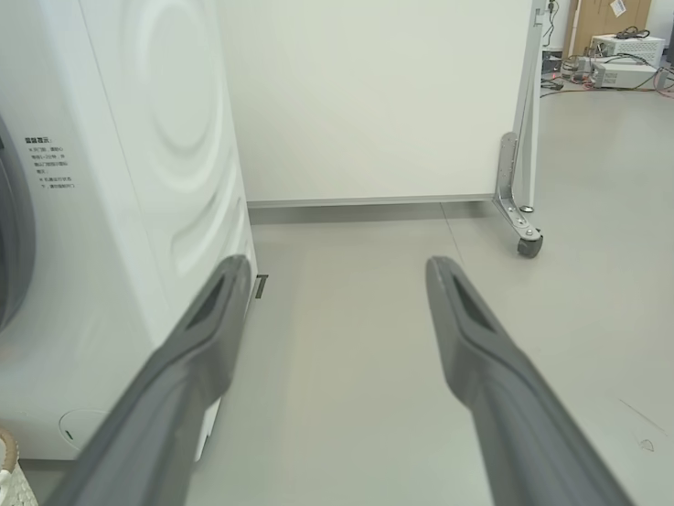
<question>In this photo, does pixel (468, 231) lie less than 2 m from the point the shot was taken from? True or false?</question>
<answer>True</answer>
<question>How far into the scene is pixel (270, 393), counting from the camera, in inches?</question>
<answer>Around 27.4 in</answer>
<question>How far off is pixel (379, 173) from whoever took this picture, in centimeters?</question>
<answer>Around 105.1 cm</answer>
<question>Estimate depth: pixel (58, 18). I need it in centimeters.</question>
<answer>Around 31.2 cm</answer>
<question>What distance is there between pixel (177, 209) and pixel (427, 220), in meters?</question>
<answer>Around 0.766 m</answer>
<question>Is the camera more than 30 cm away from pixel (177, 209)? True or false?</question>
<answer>True</answer>
